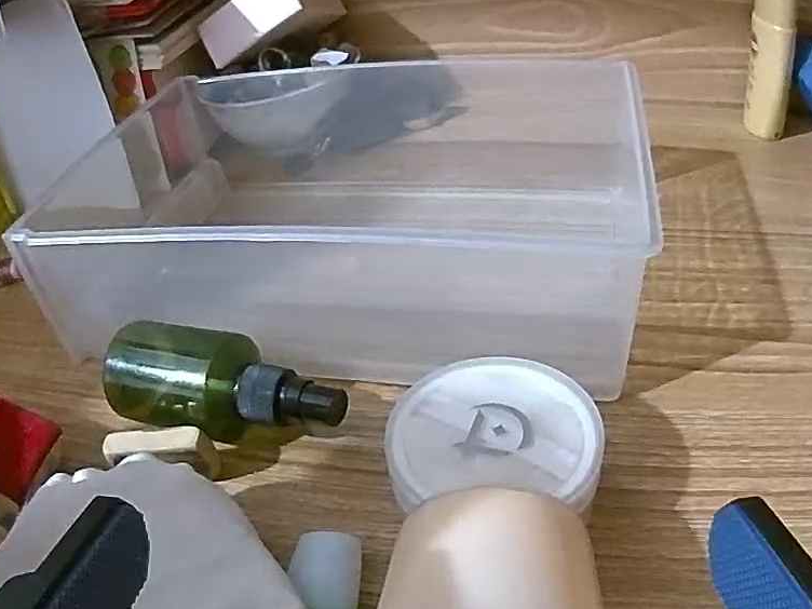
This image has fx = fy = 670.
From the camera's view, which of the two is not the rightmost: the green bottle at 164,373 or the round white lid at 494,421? the green bottle
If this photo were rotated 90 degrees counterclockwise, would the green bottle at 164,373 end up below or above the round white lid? below
